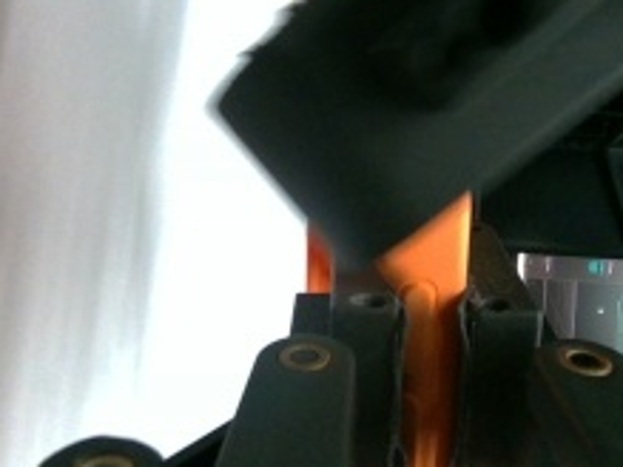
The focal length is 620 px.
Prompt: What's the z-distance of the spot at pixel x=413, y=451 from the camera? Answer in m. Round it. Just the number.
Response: 0.08

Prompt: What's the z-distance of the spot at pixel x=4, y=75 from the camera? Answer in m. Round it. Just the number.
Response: 0.14

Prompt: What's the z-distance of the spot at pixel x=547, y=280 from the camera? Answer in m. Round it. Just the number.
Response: 1.46

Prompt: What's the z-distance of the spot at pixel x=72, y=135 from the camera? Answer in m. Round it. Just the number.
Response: 0.16

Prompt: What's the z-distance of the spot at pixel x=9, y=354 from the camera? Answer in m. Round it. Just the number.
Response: 0.15

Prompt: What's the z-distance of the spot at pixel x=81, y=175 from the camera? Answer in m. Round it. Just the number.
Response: 0.16

